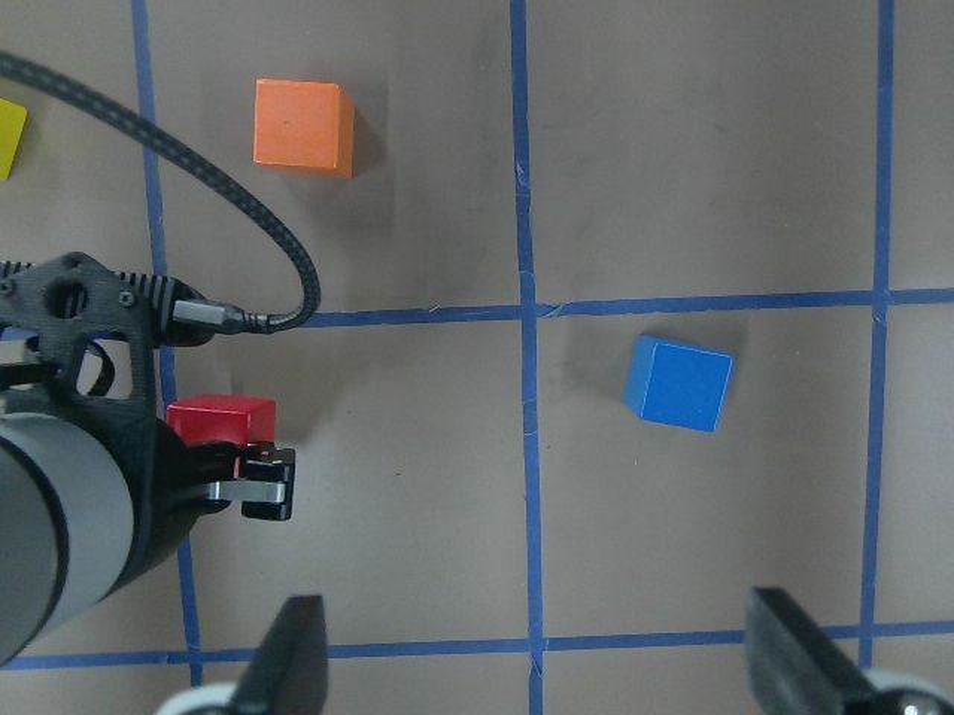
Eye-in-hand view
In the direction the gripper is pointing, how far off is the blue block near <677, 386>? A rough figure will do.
27 cm more.
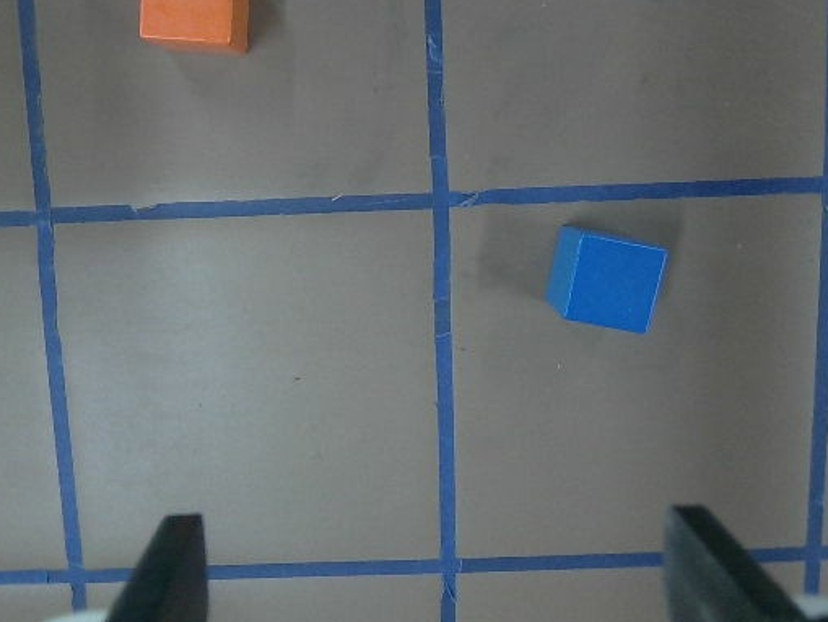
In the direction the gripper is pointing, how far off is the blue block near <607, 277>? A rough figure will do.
26 cm more.
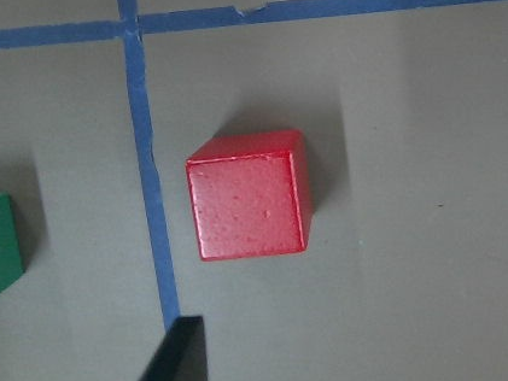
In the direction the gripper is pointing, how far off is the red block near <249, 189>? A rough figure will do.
9 cm more.
